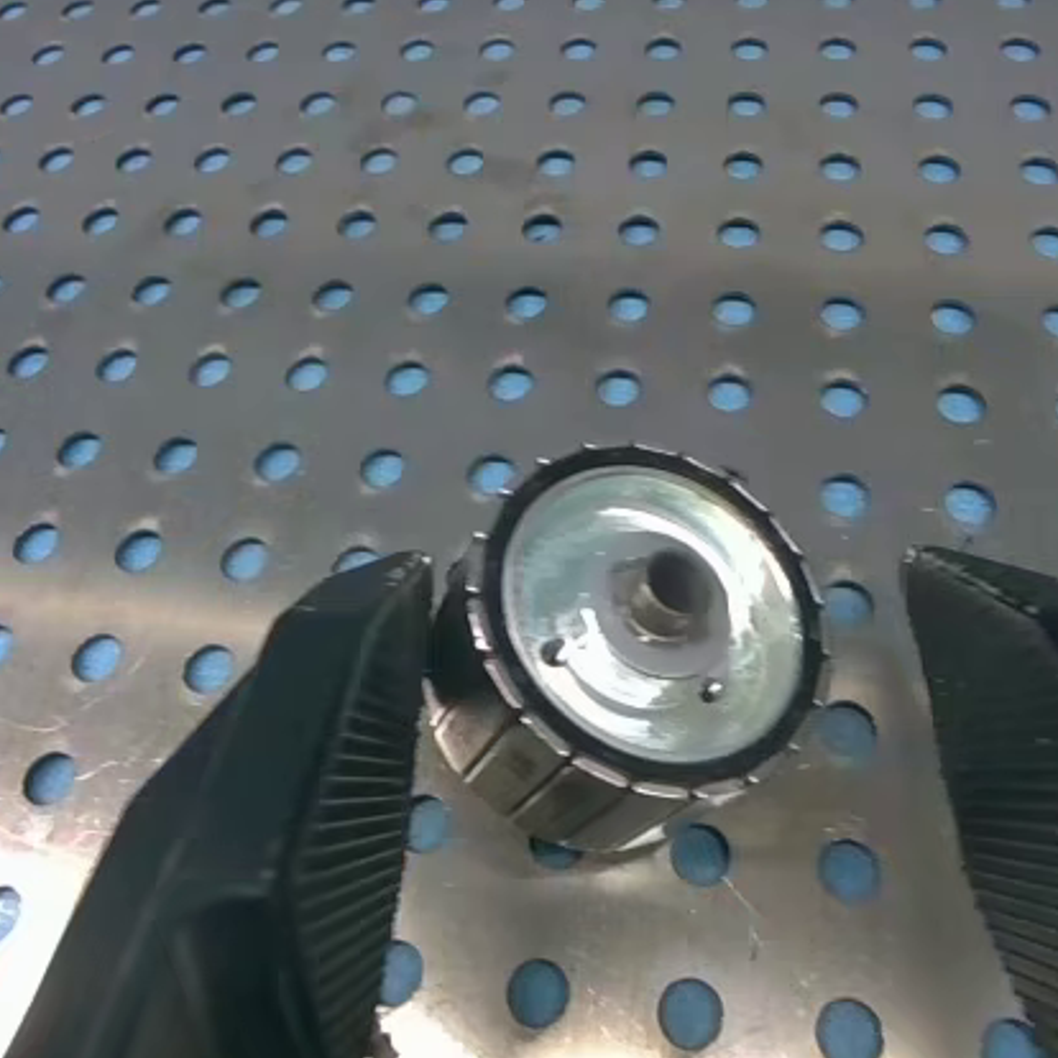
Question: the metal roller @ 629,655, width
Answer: 37 millimeters.

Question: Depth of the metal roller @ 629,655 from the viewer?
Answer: 101 millimeters.

